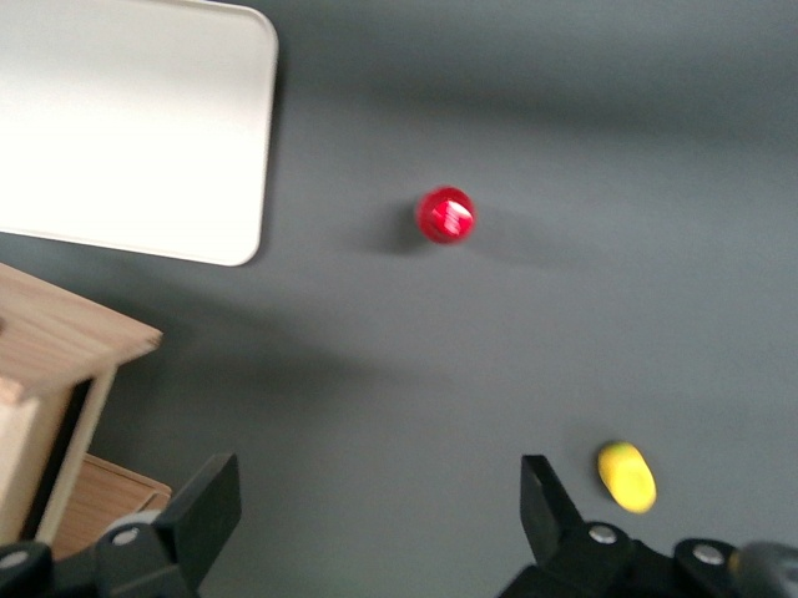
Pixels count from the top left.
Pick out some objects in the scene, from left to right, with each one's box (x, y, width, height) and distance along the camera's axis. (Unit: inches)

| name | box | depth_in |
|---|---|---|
| white tray | [0, 0, 278, 265] | 20.6 |
| wooden box | [0, 264, 161, 282] | 12.3 |
| red ball | [415, 187, 61, 57] | 14.0 |
| yellow oval object | [597, 442, 60, 71] | 21.9 |

